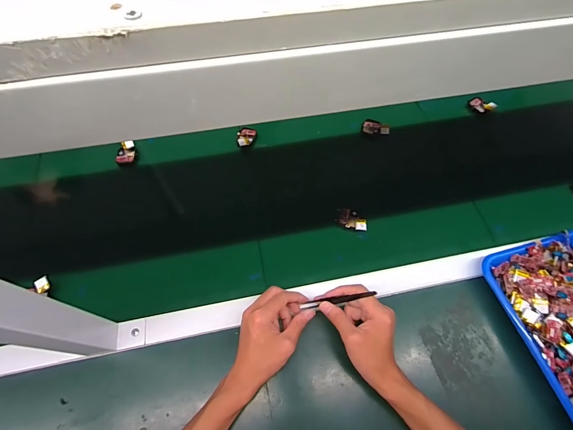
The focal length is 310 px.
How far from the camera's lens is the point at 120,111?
14.8cm

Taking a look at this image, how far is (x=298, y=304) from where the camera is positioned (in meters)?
0.46

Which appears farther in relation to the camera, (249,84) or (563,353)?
(563,353)

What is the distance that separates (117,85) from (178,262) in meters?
0.44

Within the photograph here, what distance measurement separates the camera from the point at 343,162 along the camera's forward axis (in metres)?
0.67

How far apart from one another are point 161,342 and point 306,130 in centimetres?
47.4

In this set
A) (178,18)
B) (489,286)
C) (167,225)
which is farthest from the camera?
(167,225)

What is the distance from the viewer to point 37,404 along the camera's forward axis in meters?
0.41

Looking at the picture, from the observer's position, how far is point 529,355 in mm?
427

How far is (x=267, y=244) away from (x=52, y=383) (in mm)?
358

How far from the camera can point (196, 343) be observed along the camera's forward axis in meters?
0.45

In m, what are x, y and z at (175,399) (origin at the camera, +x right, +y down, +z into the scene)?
(-0.152, 0.253, 0.420)

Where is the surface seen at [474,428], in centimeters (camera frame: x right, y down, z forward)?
(25.0, 28.4, 40.9)

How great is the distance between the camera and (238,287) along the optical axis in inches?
19.85

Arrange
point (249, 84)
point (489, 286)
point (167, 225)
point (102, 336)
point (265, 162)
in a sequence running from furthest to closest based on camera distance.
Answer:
point (167, 225)
point (265, 162)
point (489, 286)
point (102, 336)
point (249, 84)

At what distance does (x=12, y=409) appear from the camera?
41.3 cm

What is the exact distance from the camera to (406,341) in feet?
1.51

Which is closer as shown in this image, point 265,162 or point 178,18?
point 178,18

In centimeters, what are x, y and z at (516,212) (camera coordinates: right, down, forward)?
(43.6, -0.5, 58.2)

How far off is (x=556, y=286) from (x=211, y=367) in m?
0.52

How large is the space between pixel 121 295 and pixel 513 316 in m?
0.61

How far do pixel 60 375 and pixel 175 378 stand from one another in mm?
157

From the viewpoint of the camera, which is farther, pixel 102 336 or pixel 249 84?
pixel 102 336
